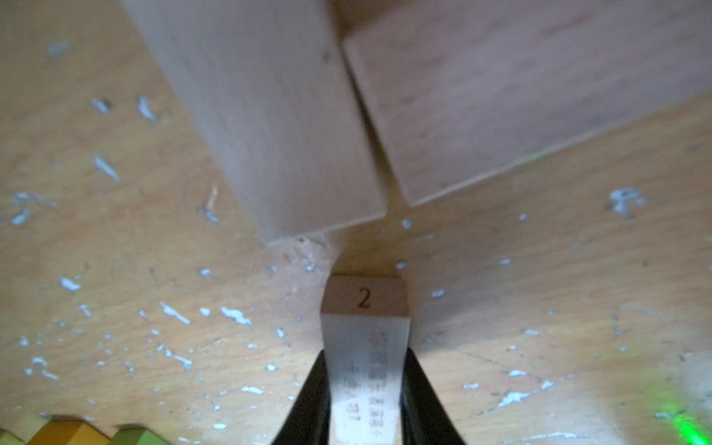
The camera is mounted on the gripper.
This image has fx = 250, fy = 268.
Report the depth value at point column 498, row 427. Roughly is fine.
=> Approx. 12 centimeters
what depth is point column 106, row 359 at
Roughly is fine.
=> Approx. 11 centimeters
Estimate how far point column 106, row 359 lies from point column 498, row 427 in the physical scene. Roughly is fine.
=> Approx. 18 centimeters
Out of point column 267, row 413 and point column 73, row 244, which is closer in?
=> Point column 73, row 244
